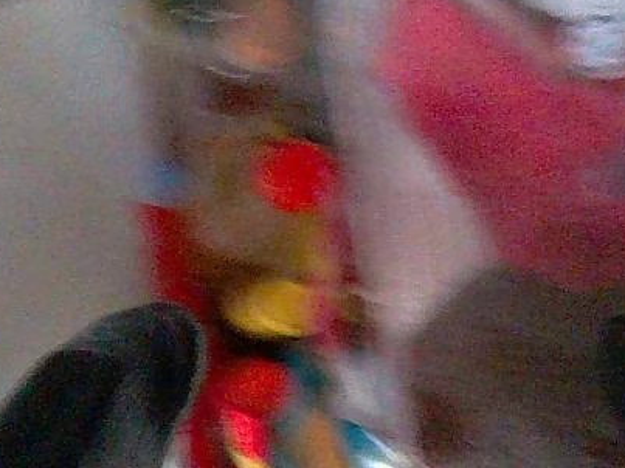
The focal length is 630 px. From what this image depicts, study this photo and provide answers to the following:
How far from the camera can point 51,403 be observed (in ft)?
0.226

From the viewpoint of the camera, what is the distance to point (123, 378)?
0.076 m

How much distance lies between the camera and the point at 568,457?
0.331 feet

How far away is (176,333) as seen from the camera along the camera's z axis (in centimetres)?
9.6

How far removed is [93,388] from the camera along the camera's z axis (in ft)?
0.237

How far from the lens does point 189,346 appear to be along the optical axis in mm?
101
